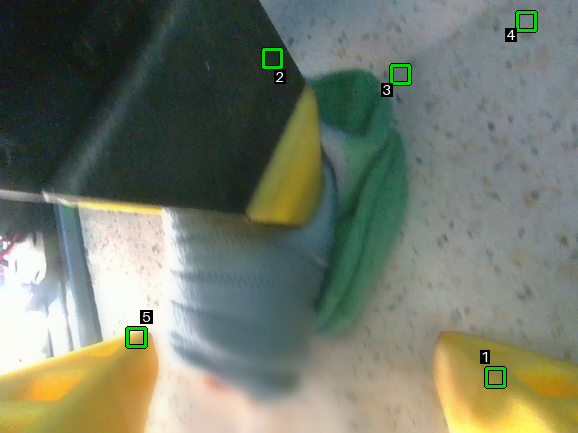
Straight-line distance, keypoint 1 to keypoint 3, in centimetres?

9.6 centimetres

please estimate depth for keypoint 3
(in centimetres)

12.0 centimetres

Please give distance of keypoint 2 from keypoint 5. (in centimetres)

7.3 centimetres

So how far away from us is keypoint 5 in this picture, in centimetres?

8.6 centimetres

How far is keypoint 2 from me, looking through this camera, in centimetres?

7.8 centimetres

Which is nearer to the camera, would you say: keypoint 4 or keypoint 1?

keypoint 1

